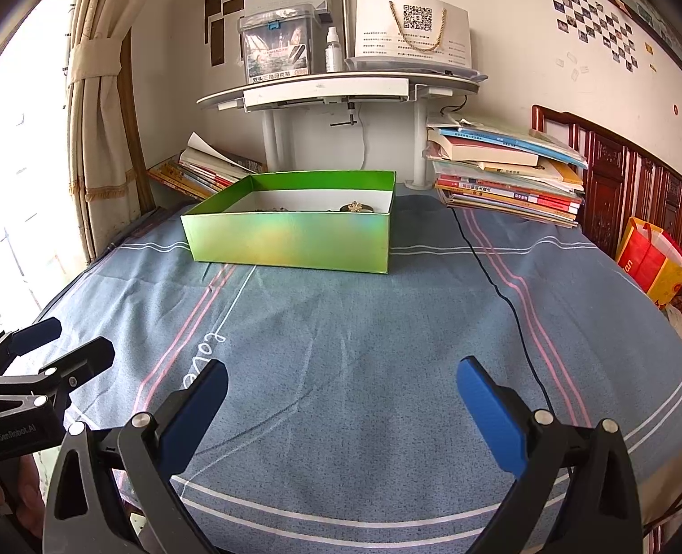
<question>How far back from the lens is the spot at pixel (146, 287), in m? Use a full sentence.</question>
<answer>Along the camera's viewing axis, the spot at pixel (146, 287) is 0.314 m out.</answer>
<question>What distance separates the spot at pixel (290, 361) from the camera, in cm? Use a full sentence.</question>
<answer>The spot at pixel (290, 361) has a depth from the camera of 21.7 cm.</answer>
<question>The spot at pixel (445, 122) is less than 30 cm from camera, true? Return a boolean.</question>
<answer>false</answer>
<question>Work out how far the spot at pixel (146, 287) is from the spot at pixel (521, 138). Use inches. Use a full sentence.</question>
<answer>Measured in 3D, the distance from the spot at pixel (146, 287) to the spot at pixel (521, 138) is 24.4 in.</answer>
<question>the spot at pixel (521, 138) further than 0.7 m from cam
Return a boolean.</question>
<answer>false</answer>
